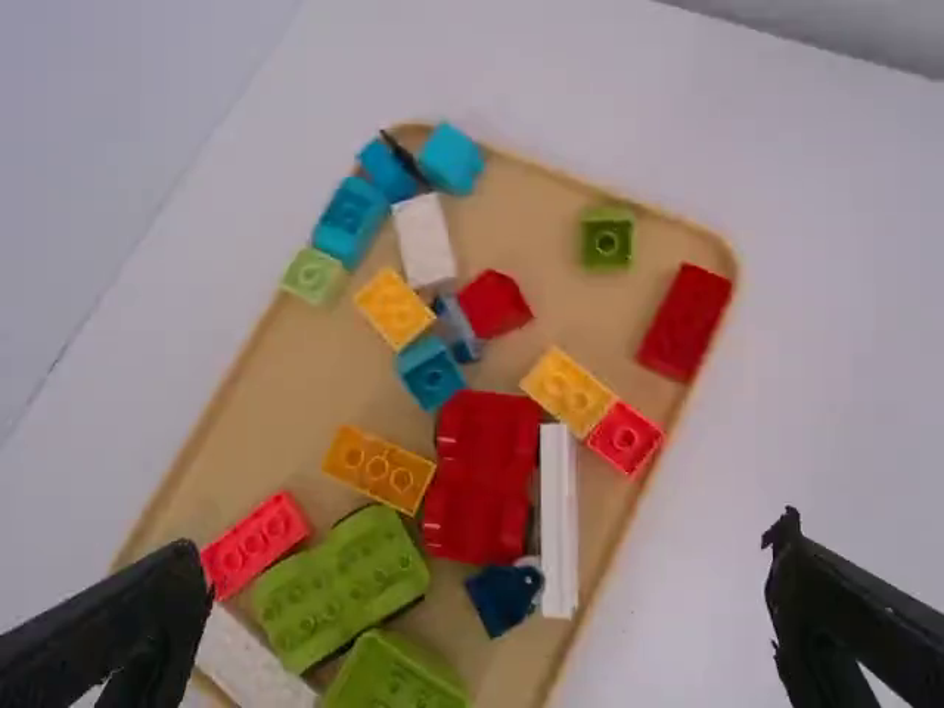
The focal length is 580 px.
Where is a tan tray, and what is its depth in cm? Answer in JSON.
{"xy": [331, 391], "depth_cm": 37.5}
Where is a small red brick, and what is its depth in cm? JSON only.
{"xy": [624, 437], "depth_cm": 32.1}
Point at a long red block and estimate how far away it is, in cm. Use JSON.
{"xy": [685, 319], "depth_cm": 33.2}
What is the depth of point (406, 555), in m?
0.316
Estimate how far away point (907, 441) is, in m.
0.319
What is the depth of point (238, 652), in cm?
32.6
